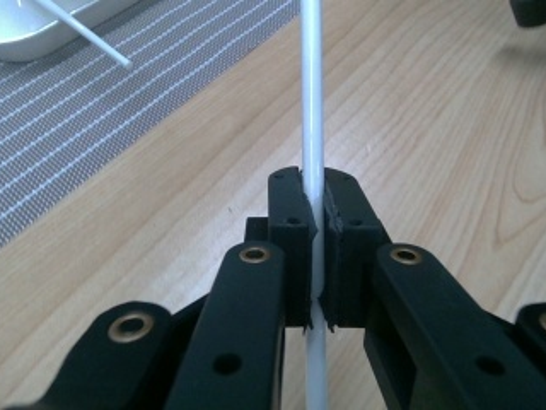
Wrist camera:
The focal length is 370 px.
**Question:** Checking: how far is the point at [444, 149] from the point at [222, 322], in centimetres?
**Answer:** I'd say 16.9 centimetres.

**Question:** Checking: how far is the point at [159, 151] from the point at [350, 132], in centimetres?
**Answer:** I'd say 9.9 centimetres.

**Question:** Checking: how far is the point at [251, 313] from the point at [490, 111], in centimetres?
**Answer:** I'd say 20.0 centimetres.

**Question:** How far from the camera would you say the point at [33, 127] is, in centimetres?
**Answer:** Roughly 19.5 centimetres.

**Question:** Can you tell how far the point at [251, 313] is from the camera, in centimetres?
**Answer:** Around 6.1 centimetres.

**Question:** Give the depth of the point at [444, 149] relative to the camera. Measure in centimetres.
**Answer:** Depth: 18.9 centimetres.

